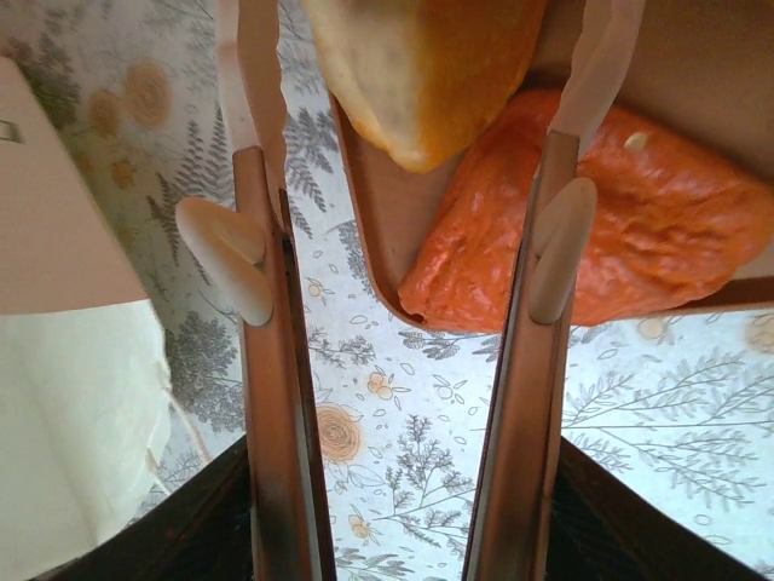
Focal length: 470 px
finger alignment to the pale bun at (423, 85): right 1.0 centimeters, up 6.3 centimeters
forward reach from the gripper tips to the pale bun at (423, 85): 10.8 centimeters
